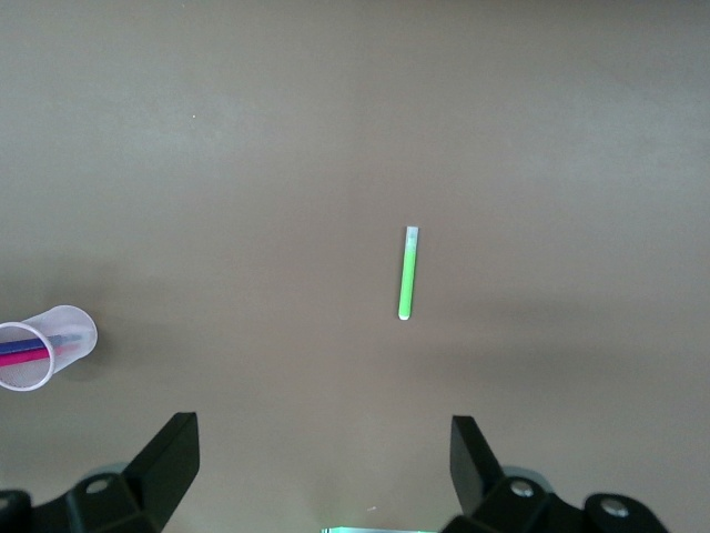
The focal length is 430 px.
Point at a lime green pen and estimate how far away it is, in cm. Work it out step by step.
Location: (413, 232)
Opposite edges: (404, 319), (412, 226)
Apparent size = sqrt((412 - 404)^2 + (319 - 226)^2) = 93 px
True size: about 13.0 cm
Depth = focal length * true size / apparent size = 430 * 13.0 / 93 = 60.1 cm
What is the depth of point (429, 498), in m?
0.665
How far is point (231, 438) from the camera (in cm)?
65.0
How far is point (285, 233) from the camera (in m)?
0.592
